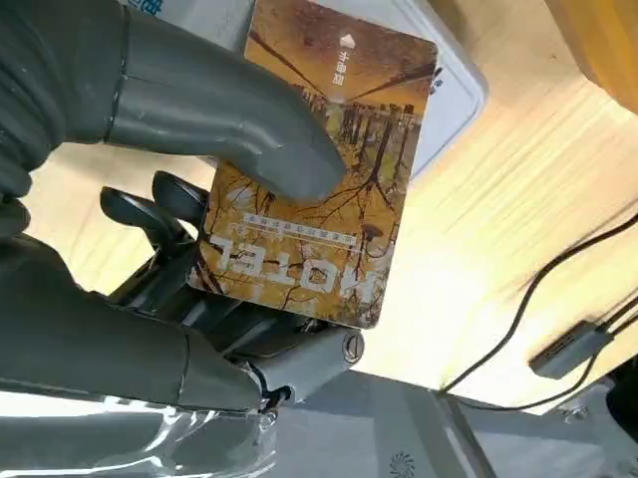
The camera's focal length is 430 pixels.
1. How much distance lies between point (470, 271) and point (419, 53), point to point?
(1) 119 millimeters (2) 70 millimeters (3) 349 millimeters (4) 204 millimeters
4
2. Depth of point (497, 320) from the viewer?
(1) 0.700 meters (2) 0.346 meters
2
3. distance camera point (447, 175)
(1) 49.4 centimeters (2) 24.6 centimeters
2
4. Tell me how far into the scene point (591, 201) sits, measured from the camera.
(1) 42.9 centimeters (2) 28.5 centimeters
2
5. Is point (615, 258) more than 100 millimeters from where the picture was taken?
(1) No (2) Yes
2
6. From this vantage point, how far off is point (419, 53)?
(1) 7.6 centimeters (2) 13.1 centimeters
2
